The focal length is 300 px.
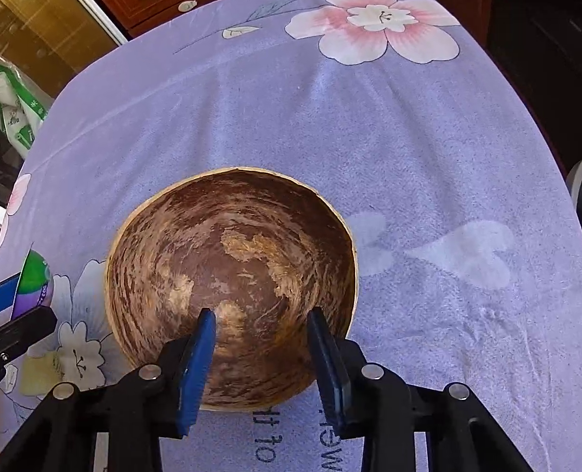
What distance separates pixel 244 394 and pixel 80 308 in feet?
0.490

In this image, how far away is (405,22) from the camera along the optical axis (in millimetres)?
200

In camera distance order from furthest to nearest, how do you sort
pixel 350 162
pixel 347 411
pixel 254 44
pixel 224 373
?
pixel 254 44, pixel 350 162, pixel 224 373, pixel 347 411

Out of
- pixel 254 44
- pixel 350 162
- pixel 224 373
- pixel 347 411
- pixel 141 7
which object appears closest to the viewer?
pixel 347 411

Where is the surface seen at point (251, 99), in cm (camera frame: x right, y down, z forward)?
(-2.8, -10.1, 20.1)

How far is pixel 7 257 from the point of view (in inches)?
9.30

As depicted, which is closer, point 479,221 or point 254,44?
point 479,221

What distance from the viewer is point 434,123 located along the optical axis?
0.514ft

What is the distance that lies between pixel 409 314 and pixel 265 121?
5.84 inches

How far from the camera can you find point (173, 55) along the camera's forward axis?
0.882 feet

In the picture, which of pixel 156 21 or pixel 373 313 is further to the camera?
pixel 156 21

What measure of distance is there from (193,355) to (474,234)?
0.136 metres

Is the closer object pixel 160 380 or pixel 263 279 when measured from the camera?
pixel 160 380

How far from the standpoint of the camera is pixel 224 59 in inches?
9.20

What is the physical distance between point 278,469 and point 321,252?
0.108 m

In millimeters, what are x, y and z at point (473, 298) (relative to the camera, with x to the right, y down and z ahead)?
(87, 29, 119)

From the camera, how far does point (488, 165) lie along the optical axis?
0.458ft

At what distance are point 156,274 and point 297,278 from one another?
6.4 centimetres

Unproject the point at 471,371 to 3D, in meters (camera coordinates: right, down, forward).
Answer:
(0.084, 0.060, 0.107)

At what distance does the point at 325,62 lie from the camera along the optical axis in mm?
198

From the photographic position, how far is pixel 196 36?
0.273 meters

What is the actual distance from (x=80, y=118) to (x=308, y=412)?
397mm

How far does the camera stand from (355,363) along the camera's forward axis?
0.280 feet
